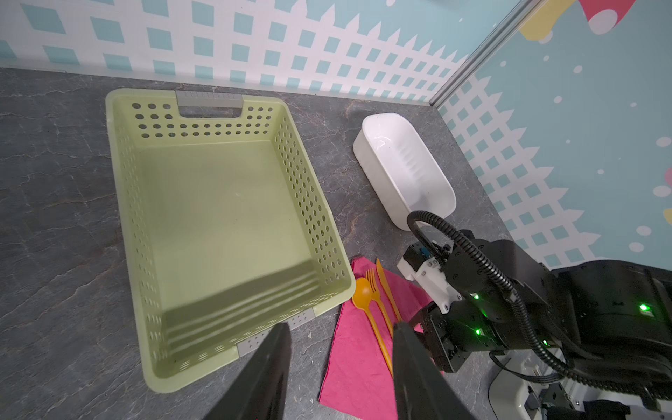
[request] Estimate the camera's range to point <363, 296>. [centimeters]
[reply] That's 37 cm.
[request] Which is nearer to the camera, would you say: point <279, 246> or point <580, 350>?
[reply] Looks like point <580, 350>.
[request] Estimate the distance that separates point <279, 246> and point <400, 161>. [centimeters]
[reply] About 36 cm apart.
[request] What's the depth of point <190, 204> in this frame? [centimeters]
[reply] Point <190, 204> sits about 32 cm away.
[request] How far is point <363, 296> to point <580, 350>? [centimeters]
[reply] Estimated: 24 cm.
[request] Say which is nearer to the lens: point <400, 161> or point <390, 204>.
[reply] Point <390, 204> is closer to the camera.
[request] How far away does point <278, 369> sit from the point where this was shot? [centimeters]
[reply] I'd say 8 cm.
